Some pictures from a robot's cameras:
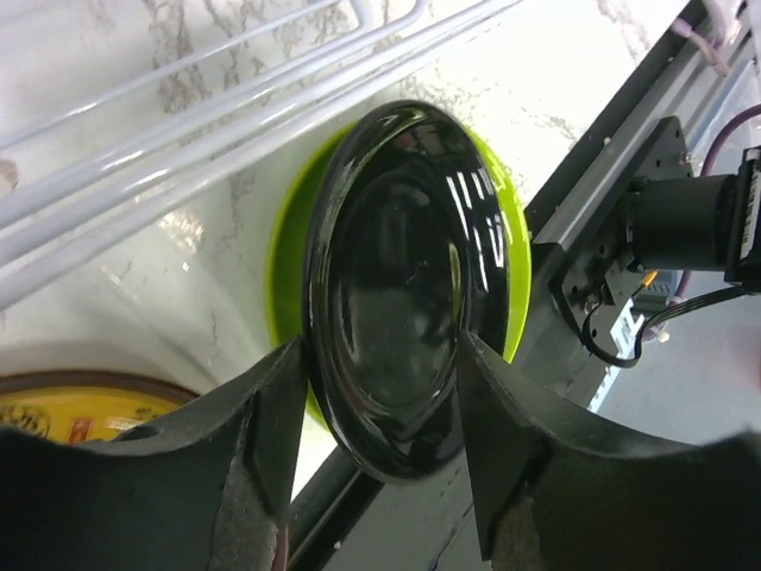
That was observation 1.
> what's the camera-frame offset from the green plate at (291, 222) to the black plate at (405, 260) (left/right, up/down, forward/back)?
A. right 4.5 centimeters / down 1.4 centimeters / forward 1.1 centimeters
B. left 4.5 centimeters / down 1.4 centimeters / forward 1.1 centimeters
A
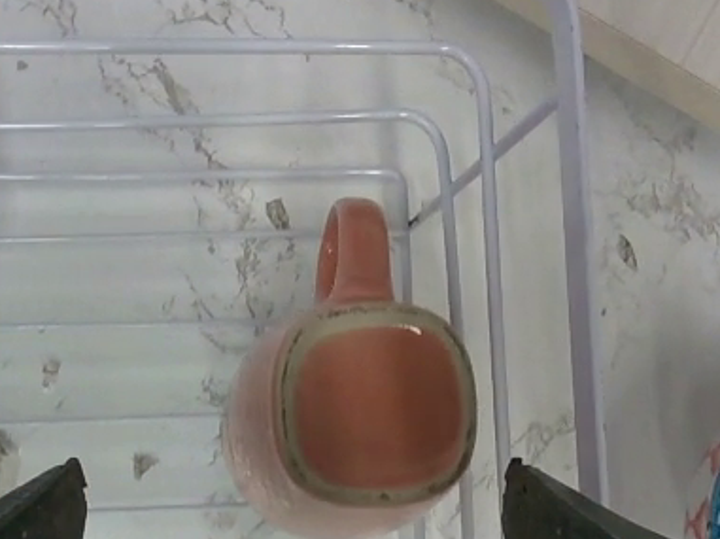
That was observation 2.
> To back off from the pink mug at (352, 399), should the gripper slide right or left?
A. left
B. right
A
